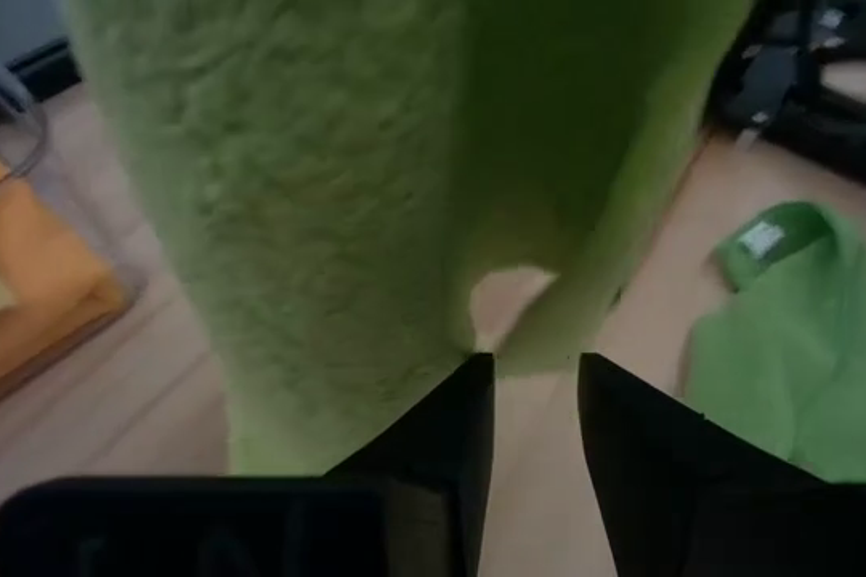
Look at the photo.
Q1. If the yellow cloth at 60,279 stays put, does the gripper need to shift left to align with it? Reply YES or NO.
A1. YES.

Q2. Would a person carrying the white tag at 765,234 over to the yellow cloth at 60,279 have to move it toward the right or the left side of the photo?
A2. Left.

